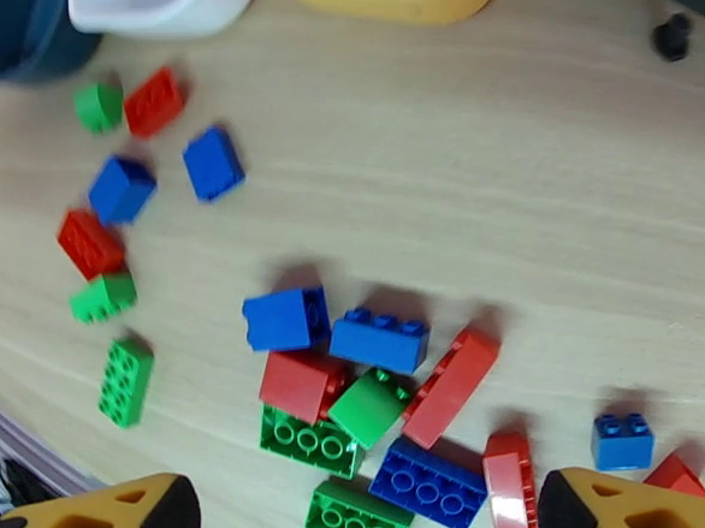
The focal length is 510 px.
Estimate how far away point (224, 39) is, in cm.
33.5
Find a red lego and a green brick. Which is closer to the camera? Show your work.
Red lego: at (471, 357), depth ≈ 24.8 cm
Green brick: at (323, 446), depth ≈ 28.3 cm
Compare the depths: 24.8 < 28.3
Closer to the camera: red lego
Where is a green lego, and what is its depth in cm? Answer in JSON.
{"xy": [350, 517], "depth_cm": 28.0}
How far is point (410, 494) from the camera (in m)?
0.272
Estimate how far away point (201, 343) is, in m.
0.336
